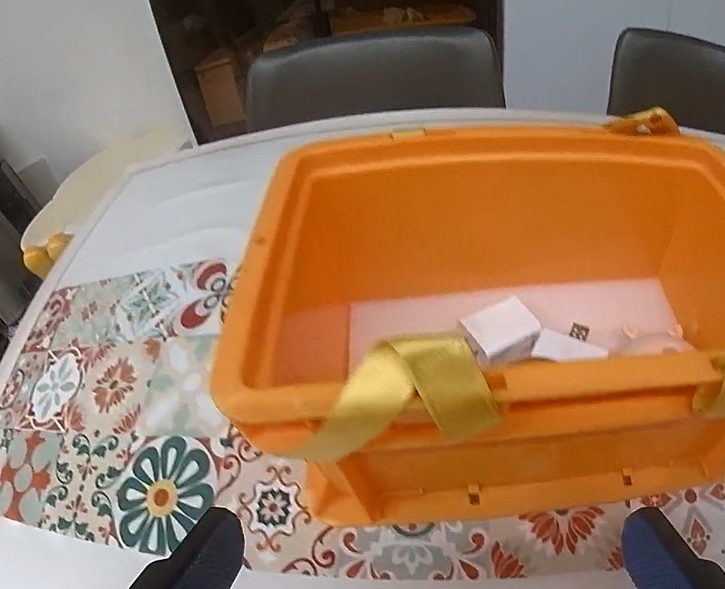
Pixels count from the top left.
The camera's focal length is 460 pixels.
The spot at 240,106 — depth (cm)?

Roughly 125.3 cm from the viewpoint.

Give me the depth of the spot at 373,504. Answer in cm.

Estimated at 23.4 cm.

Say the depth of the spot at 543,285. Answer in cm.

Looks like 34.1 cm.

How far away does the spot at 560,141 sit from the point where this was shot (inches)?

It's about 10.2 in away.

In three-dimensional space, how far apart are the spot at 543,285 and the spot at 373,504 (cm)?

About 21.3 cm apart.

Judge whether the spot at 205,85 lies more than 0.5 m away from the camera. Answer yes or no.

Yes

